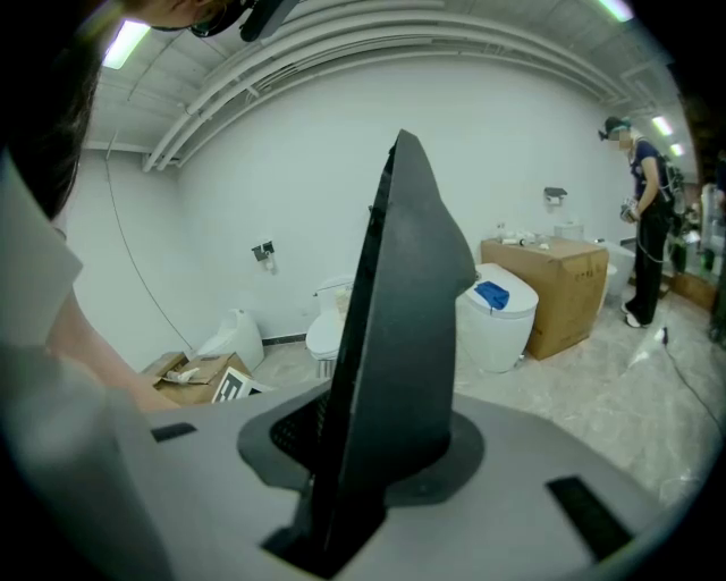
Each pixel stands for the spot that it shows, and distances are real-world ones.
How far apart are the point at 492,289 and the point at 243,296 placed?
221.8cm

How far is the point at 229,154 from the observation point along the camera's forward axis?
113.4 centimetres

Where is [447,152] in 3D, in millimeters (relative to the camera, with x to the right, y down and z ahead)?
(642, -1099, 1045)

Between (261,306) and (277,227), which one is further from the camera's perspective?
(261,306)

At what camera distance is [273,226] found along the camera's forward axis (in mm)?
1377

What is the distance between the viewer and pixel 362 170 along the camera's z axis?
1.176 meters

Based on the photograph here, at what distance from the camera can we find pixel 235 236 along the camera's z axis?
56.20 inches

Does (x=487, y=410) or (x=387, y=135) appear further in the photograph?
(x=387, y=135)

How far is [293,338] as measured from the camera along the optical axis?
1.777m

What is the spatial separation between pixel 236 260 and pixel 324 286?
3.685ft

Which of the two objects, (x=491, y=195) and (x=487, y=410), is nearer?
(x=487, y=410)

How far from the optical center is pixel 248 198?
1288mm

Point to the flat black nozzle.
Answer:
(403, 330)

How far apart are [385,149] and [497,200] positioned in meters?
1.013

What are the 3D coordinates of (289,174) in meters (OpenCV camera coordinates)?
(-0.641, -1.002, 1.209)

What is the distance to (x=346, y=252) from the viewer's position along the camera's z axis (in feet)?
4.658

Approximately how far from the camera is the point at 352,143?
1.098 meters

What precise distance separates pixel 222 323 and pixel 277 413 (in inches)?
81.41
